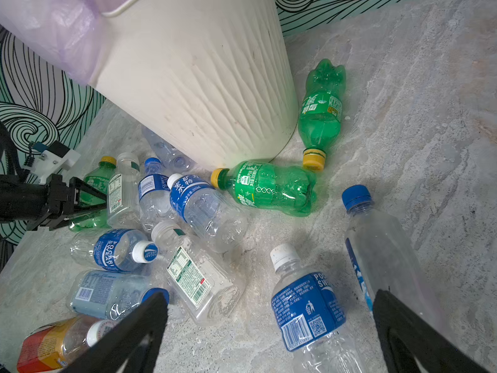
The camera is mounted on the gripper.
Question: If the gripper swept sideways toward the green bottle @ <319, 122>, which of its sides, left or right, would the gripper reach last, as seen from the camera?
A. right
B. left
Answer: A

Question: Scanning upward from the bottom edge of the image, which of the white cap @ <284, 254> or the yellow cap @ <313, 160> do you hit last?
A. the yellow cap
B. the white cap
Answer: A

